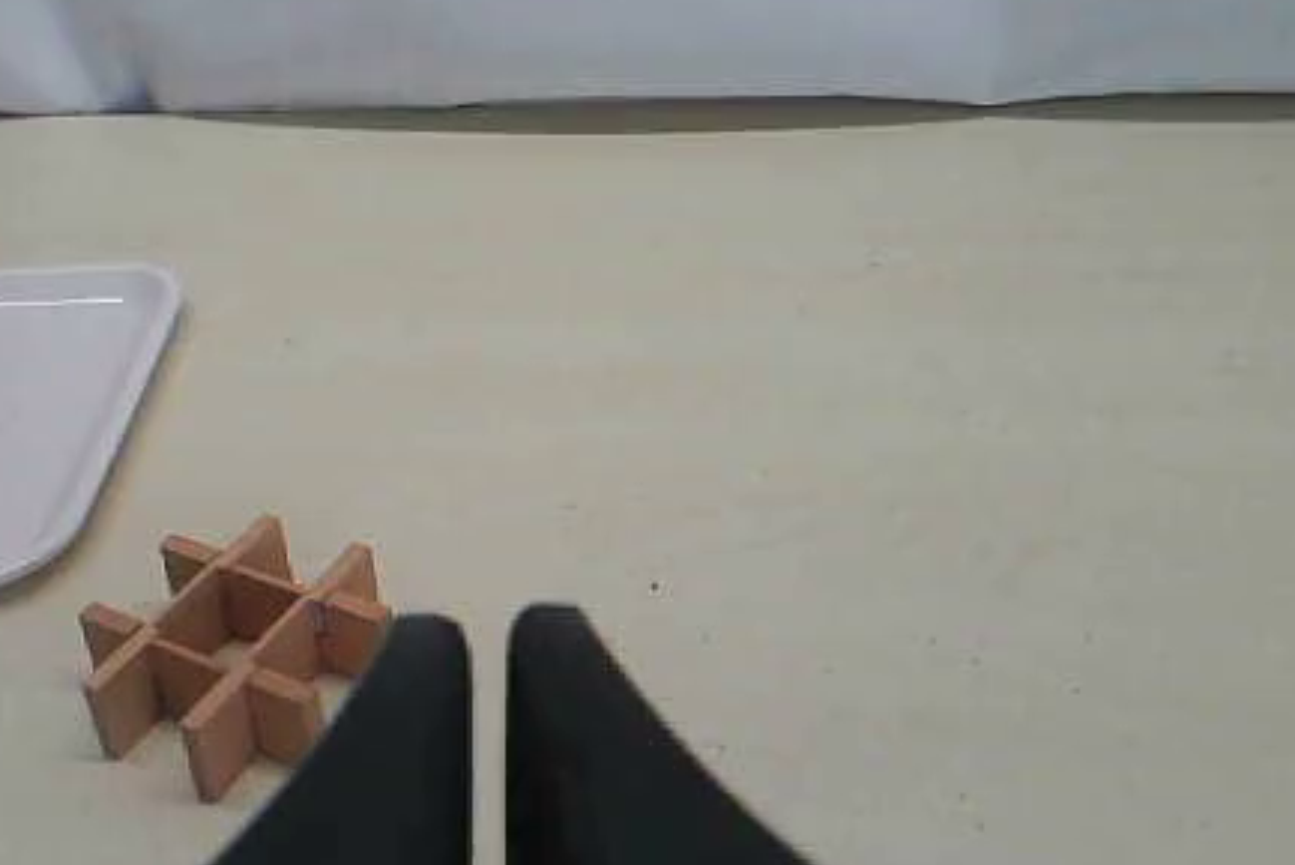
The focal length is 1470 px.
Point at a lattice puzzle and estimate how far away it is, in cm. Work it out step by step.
Pixel: (243, 704)
Edge pixels: (86, 699), (387, 609)
Span in the image = √((387 − 86)² + (699 − 609)²) = 314 px
True span ≈ 8.1 cm
Distance = focal length × true span / span in the image = 1470 × 8.1 / 314 = 37.9 cm
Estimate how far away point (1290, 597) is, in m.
0.391
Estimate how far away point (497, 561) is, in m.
0.434
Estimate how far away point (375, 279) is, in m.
0.591
